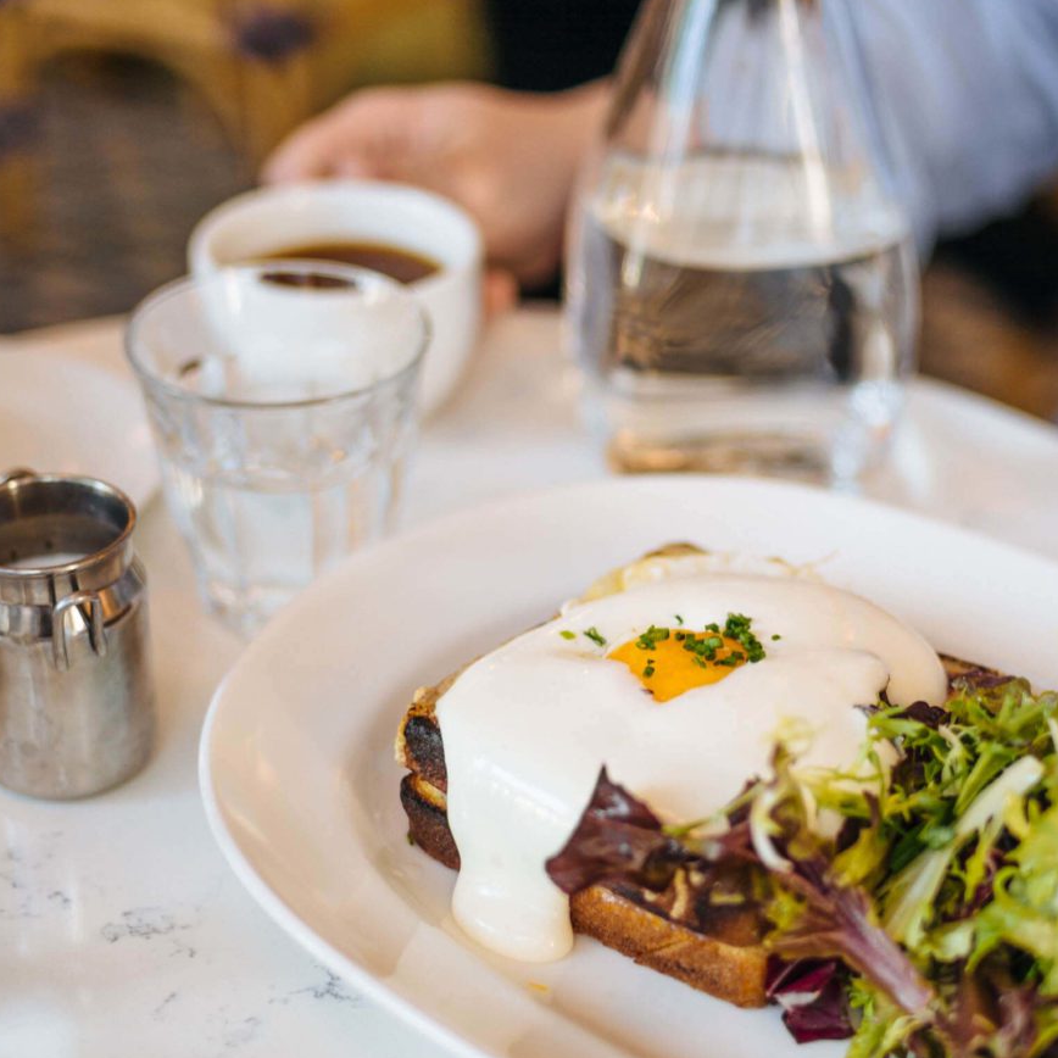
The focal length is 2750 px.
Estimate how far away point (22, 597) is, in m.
0.597
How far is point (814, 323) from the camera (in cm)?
73.2
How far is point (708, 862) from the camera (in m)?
0.544
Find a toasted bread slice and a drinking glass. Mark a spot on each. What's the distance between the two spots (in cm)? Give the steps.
Toasted bread slice: at (613, 909), depth ~ 57.8 cm
Drinking glass: at (277, 422), depth ~ 65.8 cm
Offset across the image ~ 13.5 cm
Depth offset = 65.8 - 57.8 = 8.0 cm
Total distance = sqrt(offset across the image**2 + depth offset**2) = sqrt(13.5**2 + 8.0**2) = 15.7 cm
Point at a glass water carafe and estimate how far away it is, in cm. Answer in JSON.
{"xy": [747, 126], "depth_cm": 73.2}
